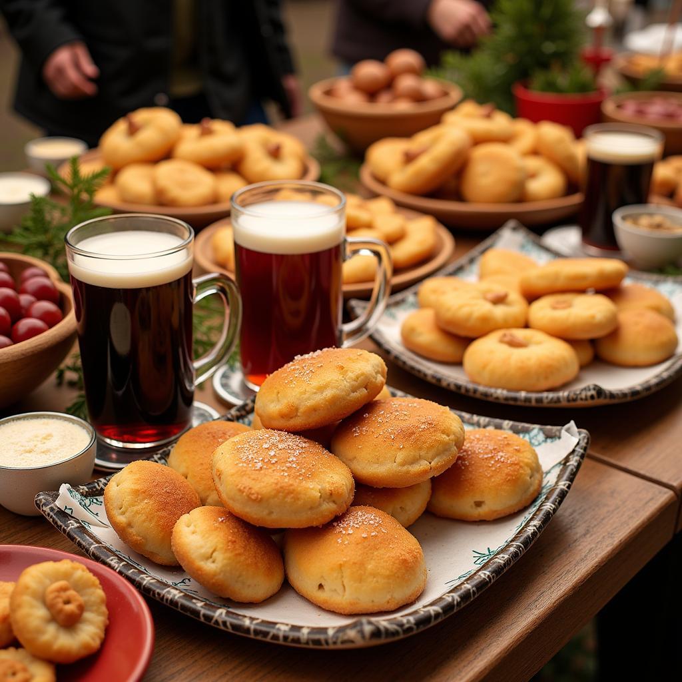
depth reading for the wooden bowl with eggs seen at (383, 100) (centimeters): 174
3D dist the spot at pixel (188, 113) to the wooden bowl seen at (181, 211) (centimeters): 82
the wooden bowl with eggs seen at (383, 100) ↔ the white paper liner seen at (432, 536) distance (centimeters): 98
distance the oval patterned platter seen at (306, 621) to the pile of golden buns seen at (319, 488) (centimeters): 8
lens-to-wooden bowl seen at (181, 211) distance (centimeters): 139
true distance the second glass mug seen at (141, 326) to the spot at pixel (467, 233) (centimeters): 65
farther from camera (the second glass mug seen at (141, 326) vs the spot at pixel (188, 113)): spot at pixel (188, 113)
